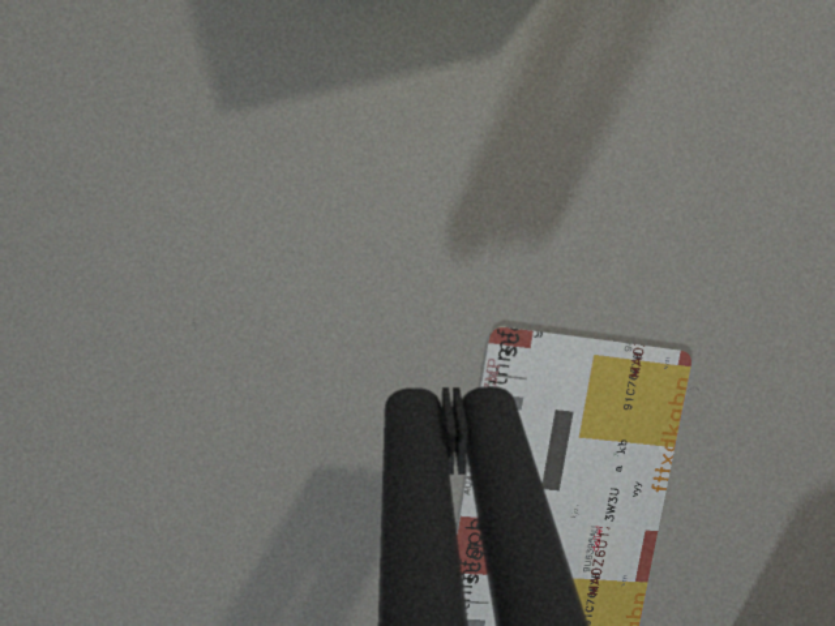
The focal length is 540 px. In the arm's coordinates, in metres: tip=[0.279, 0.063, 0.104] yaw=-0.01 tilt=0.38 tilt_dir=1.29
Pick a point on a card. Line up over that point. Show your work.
Card: at (587, 459)
Where the gripper would land: (433, 383)
Offset right in the image ≈ 0.039 m
Offset up in the image ≈ -0.022 m
Image right, in the arm's axes = (cos(yaw), sin(yaw)) = (cos(-0.01), sin(-0.01)) = (1.000, -0.010)
Image up, in the arm's axes = (-sin(yaw), cos(yaw)) = (0.010, 1.000)
Move = offset right * image right + offset up * image up = 0.039 * (1.000, -0.010) + (-0.022) * (0.010, 1.000) = (0.039, -0.022) m
Target = tip + move = (0.279, 0.063) + (0.039, -0.022) = (0.318, 0.041) m
Length of the move = sqrt(0.039^2 + (-0.022)^2) = 0.045 m
Already lined up (within 0.02 m)? 0.045 >= 0.02, so no
